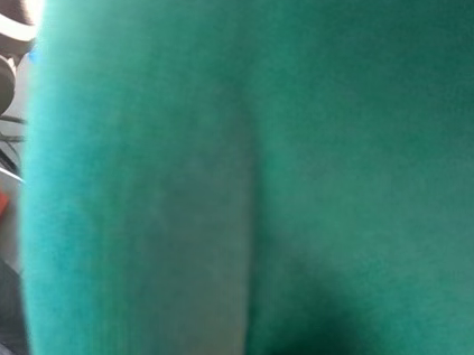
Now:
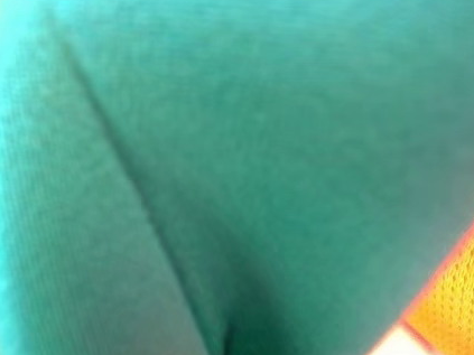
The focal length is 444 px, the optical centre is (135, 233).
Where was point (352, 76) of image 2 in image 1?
out of view
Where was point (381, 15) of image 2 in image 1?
out of view
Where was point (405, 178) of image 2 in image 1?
out of view
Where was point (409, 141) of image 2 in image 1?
out of view
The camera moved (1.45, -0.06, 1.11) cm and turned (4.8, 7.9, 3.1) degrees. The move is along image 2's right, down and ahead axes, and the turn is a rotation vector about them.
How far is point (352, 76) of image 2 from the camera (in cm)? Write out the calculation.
Match in image 1: out of view, so can't triangulate
Depth: about 5.3 cm
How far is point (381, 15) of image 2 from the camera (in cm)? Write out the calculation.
Match in image 1: out of view, so can't triangulate
Depth: about 5.2 cm
